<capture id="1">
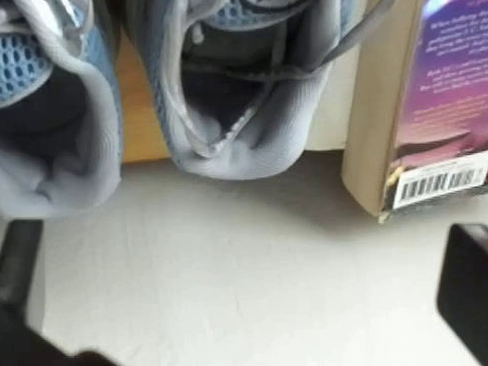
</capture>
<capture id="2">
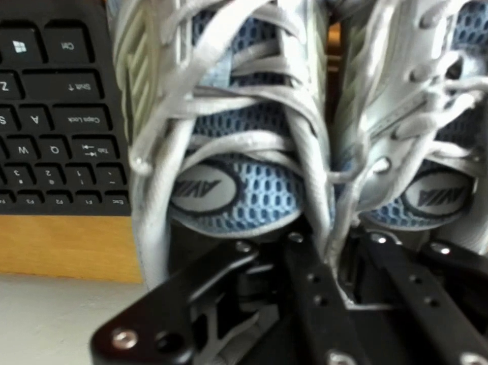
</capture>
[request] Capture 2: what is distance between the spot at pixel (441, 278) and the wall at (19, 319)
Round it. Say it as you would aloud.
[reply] thirty-five centimetres
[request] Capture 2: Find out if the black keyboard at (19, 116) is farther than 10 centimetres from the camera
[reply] yes
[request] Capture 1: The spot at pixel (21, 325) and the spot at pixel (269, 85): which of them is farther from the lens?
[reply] the spot at pixel (269, 85)
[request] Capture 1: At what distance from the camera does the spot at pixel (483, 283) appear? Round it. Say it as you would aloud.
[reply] fifteen centimetres
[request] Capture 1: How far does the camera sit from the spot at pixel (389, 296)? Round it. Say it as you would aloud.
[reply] forty-three centimetres
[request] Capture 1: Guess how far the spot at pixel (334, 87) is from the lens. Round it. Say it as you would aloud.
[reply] thirty-nine centimetres
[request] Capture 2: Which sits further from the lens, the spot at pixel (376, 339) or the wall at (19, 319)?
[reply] the wall at (19, 319)
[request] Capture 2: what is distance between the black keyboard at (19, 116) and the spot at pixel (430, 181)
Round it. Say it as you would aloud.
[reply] twenty-one centimetres
